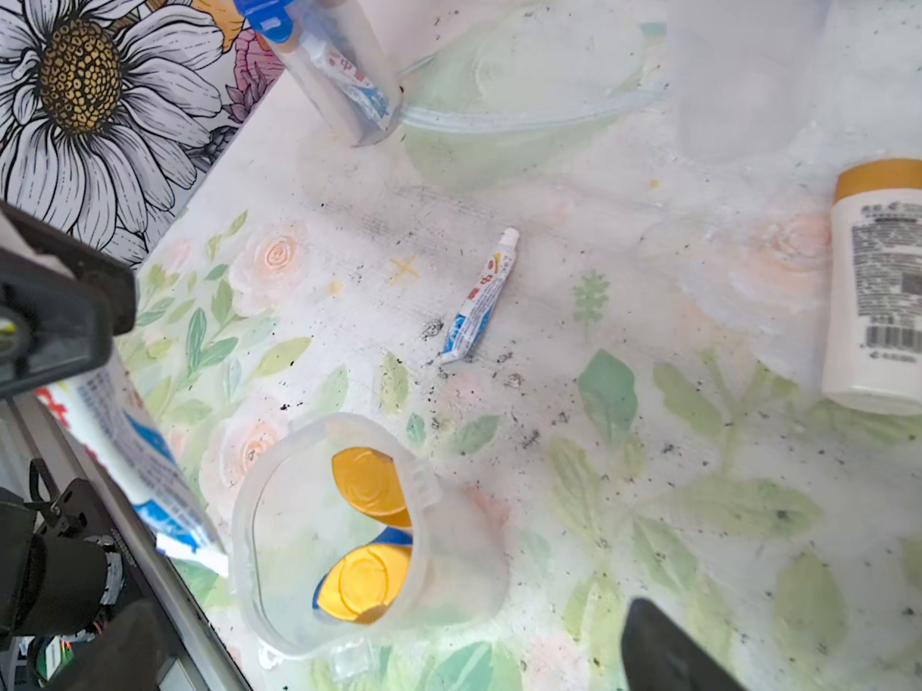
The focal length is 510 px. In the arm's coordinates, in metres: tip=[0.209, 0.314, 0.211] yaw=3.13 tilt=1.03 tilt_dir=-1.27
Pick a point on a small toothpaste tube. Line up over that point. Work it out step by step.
Small toothpaste tube: pixel (473, 317)
Going straight down, the gripper lands at: (573, 624)
Gap right in the image ≈ -0.035 m
Gap up in the image ≈ 0.164 m
Image right, in the arm's axes = (cos(yaw), sin(yaw)) = (cos(3.13), sin(3.13)) = (-1.000, 0.012)
Image up, in the arm's axes = (-sin(yaw), cos(yaw)) = (-0.012, -1.000)
Move = gap right × image right + gap up × image up = -0.035 × (-1.000, 0.012) + 0.164 × (-0.012, -1.000) = (0.033, -0.164) m
Goal = tip + move = (0.209, 0.314) + (0.033, -0.164) = (0.242, 0.150) m
Distance to move = √(0.033² + (-0.164)²) = 0.167 m
Lined up already (within 0.02 m)? 0.167 ≥ 0.02, so no
